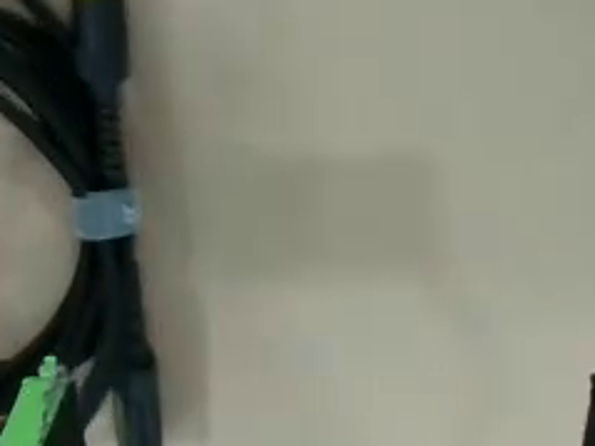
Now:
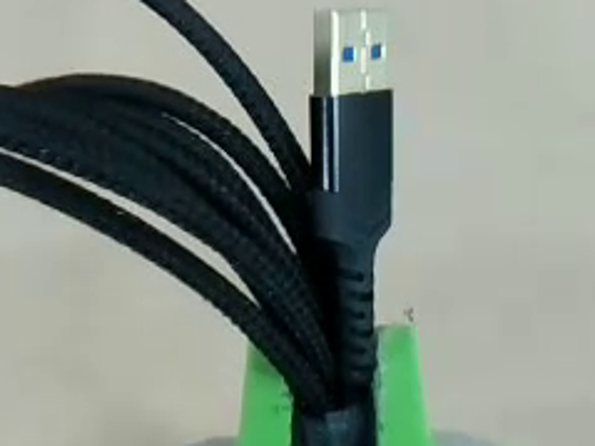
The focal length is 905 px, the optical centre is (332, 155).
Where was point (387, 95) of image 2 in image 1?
moved
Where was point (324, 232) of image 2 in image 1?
moved
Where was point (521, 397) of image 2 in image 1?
out of view
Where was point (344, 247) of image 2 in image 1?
moved
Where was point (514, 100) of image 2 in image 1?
out of view
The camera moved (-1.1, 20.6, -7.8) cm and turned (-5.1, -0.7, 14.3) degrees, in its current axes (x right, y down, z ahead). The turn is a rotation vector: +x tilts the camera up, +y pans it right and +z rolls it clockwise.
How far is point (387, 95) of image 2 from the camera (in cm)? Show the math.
In image 1: it moved, so can't triangulate
Depth: about 12.6 cm
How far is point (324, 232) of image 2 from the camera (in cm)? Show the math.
In image 1: it moved, so can't triangulate
Depth: about 12.8 cm
